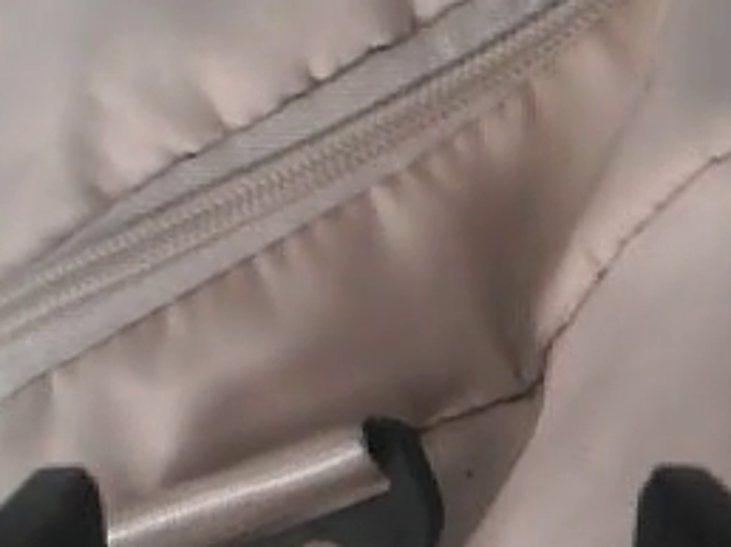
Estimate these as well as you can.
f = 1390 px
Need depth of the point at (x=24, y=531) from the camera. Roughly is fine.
10 centimeters
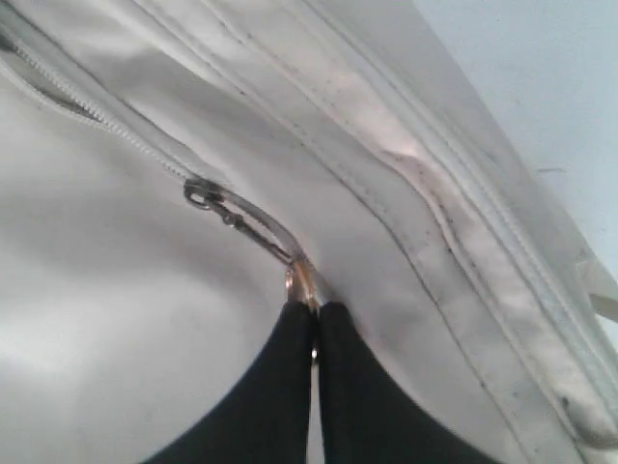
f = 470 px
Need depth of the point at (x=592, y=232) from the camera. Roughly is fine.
25 centimeters
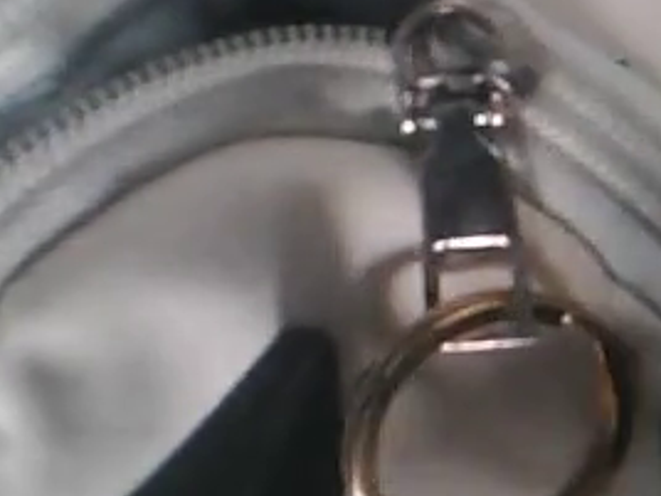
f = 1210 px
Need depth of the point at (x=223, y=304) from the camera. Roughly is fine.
11 centimeters
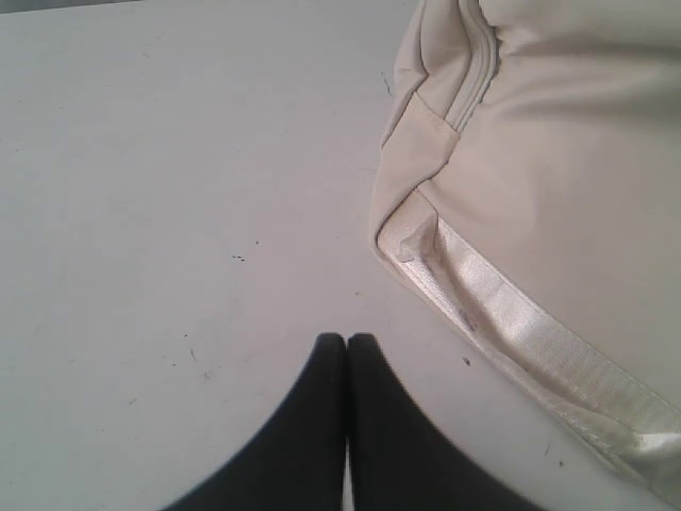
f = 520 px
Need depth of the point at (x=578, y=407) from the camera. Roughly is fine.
22 centimeters
